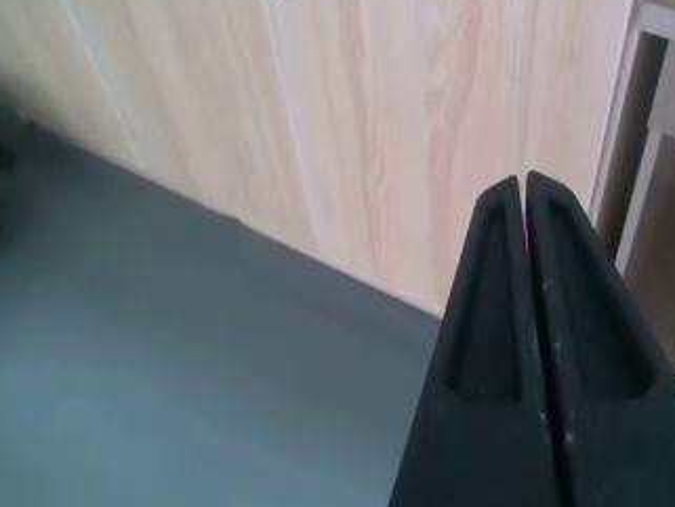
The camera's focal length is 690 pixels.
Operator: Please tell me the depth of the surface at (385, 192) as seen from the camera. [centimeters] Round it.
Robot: Roughly 99 centimeters from the viewpoint.
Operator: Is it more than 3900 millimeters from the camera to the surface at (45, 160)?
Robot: Nope
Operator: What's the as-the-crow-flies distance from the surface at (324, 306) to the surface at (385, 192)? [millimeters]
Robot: They're about 330 millimeters apart.
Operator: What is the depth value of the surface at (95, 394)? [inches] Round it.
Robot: Approximately 48 inches.
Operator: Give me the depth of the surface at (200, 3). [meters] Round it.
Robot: 0.93 meters.
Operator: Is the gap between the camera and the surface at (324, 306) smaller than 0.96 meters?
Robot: Nope
